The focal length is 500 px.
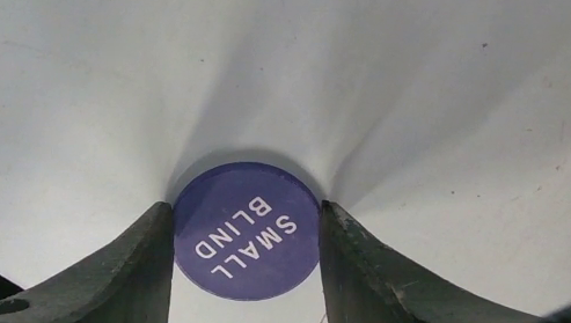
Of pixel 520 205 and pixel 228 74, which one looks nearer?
pixel 228 74

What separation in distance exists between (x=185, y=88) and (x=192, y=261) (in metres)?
0.054

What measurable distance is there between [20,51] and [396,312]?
0.114 meters

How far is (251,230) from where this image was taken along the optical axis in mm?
149

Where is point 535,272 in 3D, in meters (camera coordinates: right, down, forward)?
(0.080, 0.036, 0.165)

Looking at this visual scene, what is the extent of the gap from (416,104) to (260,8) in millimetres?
50

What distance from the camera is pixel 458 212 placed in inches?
6.09

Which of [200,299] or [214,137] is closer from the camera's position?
[214,137]

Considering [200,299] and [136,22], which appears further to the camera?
[200,299]

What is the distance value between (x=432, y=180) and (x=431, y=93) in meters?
0.027

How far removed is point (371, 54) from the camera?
13.3cm

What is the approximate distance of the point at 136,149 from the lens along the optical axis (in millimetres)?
140

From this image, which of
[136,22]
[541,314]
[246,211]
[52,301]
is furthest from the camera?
[541,314]

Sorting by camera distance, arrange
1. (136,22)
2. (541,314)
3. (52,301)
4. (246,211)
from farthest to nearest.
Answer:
(541,314) → (246,211) → (136,22) → (52,301)

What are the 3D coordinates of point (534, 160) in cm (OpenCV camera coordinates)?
(7.2, 0.0, 14.9)

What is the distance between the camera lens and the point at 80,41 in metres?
0.127

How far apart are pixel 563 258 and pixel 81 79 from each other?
6.15 inches

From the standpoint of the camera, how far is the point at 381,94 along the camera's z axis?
13.8cm

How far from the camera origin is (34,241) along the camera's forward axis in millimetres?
151

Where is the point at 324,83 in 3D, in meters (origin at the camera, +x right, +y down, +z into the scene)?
(0.010, -0.021, 0.136)

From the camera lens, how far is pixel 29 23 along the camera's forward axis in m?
0.124

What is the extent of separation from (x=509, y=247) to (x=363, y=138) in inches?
2.41

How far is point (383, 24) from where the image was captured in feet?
0.427
